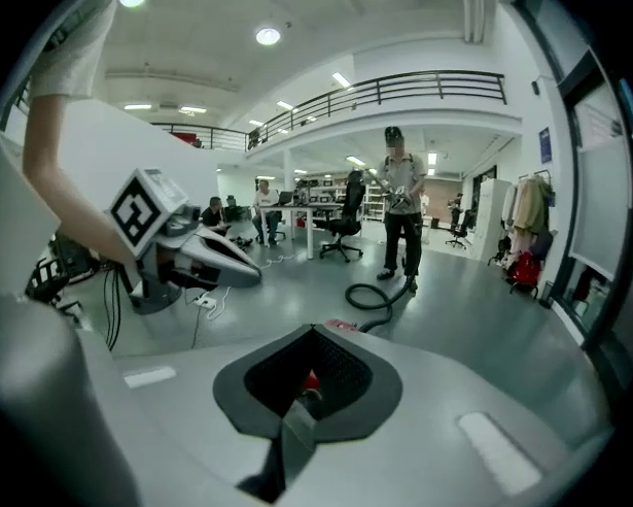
depth of the spot at pixel (192, 155) (m): 2.58
the spot at pixel (264, 256) → the spot at pixel (351, 227) length (m): 1.34
3D dist the spot at pixel (270, 255) to the spot at pixel (415, 191) (m): 2.04
the spot at pixel (270, 255) distance to camera (m): 2.32
nearer to lens (the spot at pixel (372, 117) / the spot at pixel (351, 227)): spot at pixel (351, 227)
estimated depth of the spot at pixel (264, 256) (m): 2.27
